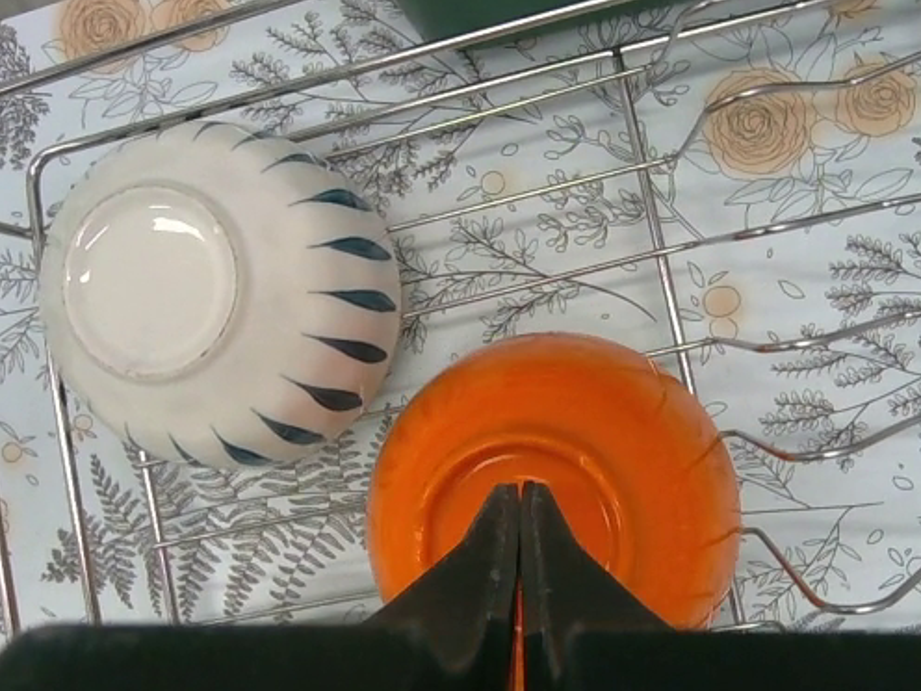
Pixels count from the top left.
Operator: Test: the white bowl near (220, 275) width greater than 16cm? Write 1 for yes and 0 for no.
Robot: 0
